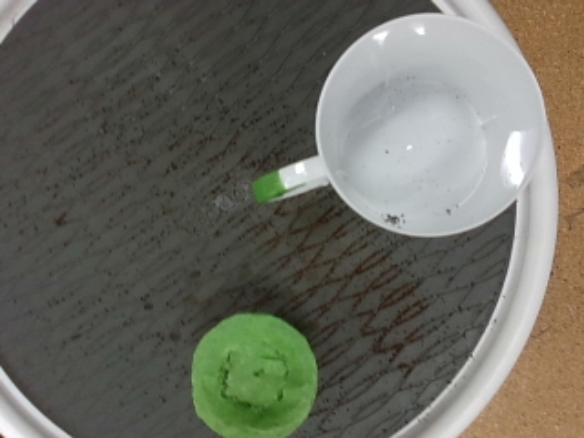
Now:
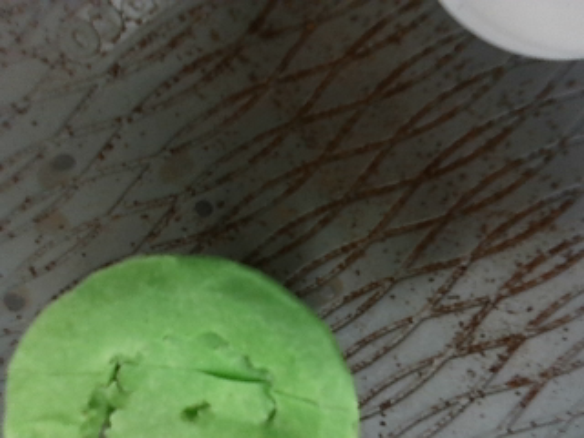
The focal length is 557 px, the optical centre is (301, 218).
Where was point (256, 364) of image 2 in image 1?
[280, 352]
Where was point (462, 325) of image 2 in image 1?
[375, 340]
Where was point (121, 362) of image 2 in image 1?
[230, 353]
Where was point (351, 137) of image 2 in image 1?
[320, 256]
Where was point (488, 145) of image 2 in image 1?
[381, 257]
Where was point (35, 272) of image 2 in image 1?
[183, 322]
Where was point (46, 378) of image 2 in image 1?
[206, 359]
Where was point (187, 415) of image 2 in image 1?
[255, 374]
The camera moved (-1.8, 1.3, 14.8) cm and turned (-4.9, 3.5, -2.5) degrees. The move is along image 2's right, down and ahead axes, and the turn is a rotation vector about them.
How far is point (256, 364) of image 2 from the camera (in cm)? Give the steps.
Same point in image 1: (280, 352)
Lens distortion: small
Without the rotation = (280, 352) rotated by (4.9, -3.5, 2.5) degrees = (242, 301)
Parallax in y = 301 - 364 = -63 px
Pixels from centre = 301 - 218 = 83 px
Depth = (focal length × move down - pixels from centre × move ahead) / parallax = (557 × 1.3 - 83 × 14.8) / (-63) = (724.1 - 1228.4) / (-63) = -504.3 / (-63) = 8.0 cm
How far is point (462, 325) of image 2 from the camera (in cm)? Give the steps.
Same point in image 1: (375, 340)
Lens distortion: small
Without the rotation = (375, 340) rotated by (4.9, -3.5, 2.5) degrees = (336, 293)
Parallax in x = 336 - 462 = -126 px
Pixels from centre = 336 - 301 = 35 px
Depth = (focal length × move right - pixels from centre × move ahead) / parallax = (557 × (-1.8) - 35 × 14.8) / (-126) = (-1002.6 - 518) / (-126) = -1520.6 / (-126) = 12.1 cm
